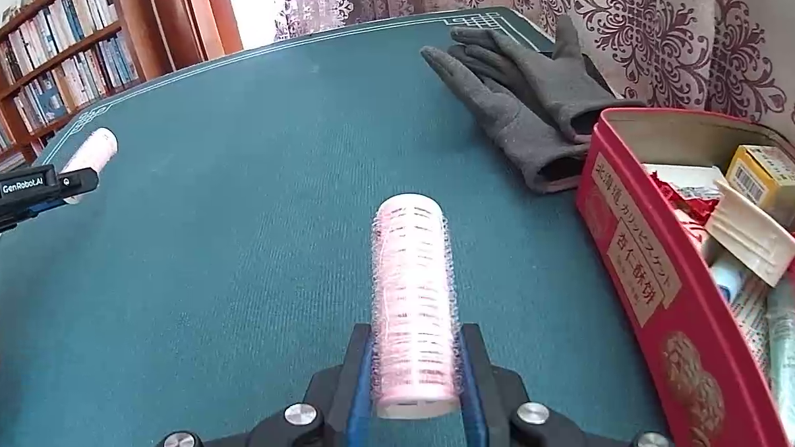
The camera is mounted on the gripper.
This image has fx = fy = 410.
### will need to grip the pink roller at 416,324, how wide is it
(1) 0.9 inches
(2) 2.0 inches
(1) 0.9 inches

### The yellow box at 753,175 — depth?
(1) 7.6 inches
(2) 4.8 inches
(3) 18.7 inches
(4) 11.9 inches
(1) 7.6 inches

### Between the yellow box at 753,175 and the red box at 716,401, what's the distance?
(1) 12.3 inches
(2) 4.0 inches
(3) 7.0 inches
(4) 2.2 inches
(3) 7.0 inches

